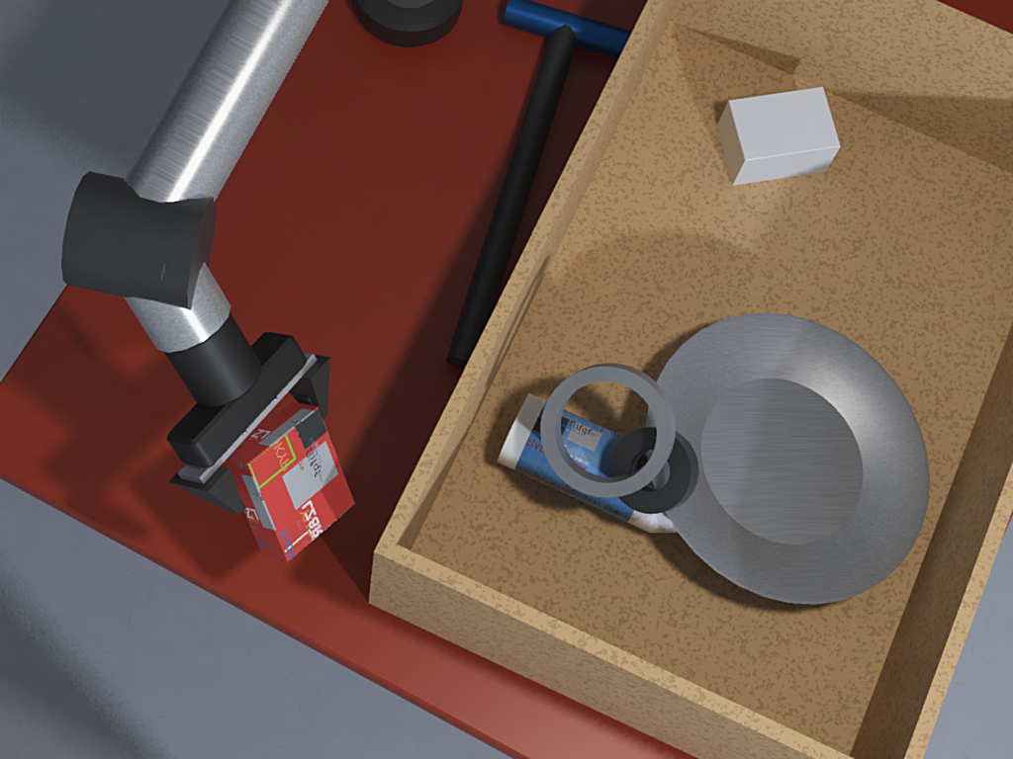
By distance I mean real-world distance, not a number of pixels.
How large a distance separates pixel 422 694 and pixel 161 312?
39.7 centimetres

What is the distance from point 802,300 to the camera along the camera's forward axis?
1495mm

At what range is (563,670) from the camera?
1.293 m

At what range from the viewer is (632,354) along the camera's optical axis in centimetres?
146.4

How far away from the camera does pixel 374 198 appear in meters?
1.492

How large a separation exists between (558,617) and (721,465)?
6.88 inches

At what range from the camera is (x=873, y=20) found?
4.747 feet

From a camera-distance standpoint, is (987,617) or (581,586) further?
(987,617)

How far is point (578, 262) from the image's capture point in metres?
1.487

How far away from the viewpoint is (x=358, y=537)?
1394mm

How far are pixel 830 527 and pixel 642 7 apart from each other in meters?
0.504

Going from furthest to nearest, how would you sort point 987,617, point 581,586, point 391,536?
point 987,617 > point 581,586 > point 391,536

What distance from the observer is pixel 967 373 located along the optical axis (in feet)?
4.881

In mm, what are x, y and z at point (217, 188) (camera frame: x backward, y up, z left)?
(-1131, 123, 185)

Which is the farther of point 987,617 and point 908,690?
point 987,617

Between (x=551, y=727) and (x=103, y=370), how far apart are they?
0.456 meters

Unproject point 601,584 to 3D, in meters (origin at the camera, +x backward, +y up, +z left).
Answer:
(-1.397, -0.162, -0.076)

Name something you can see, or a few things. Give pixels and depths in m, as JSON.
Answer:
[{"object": "plate", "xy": [794, 459], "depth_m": 1.408}]
